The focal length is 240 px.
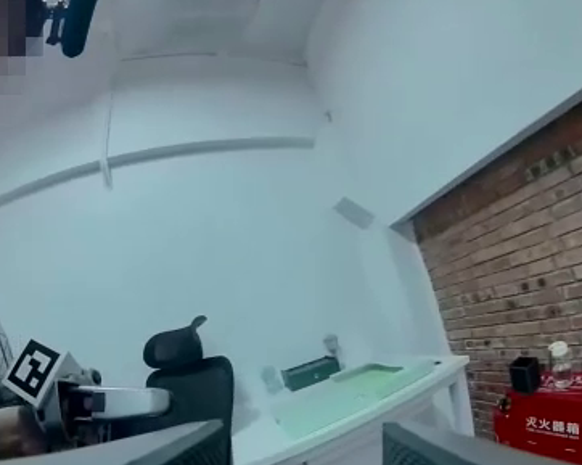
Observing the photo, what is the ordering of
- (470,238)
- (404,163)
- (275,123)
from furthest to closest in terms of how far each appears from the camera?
(275,123)
(404,163)
(470,238)

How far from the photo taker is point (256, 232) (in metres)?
1.292

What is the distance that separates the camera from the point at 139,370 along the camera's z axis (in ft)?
2.840

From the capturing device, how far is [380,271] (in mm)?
1350

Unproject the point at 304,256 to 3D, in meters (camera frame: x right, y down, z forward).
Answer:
(0.073, 0.127, 1.298)

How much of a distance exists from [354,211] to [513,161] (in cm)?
82.7

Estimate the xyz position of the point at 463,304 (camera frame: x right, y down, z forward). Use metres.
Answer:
(0.872, 0.321, 1.016)

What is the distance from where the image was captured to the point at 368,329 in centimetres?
120.7

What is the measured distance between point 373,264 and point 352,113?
0.948m

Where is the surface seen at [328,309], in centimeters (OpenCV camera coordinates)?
(19.7, 39.6, 120.0)

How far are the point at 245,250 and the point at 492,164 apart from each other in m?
1.199

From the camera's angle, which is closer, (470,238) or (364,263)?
(470,238)

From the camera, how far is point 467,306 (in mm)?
998

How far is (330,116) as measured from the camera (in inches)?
68.10

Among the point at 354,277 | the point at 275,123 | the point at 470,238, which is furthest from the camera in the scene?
the point at 275,123

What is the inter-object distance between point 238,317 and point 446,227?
1.126 m

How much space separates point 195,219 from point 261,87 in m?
1.110

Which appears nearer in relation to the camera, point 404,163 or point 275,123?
point 404,163

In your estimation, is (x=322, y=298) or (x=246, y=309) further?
(x=322, y=298)

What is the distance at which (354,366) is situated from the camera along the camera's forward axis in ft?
3.587

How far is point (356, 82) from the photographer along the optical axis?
1418 millimetres

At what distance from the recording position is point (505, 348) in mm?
774

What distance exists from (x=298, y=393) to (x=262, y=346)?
29.2 cm
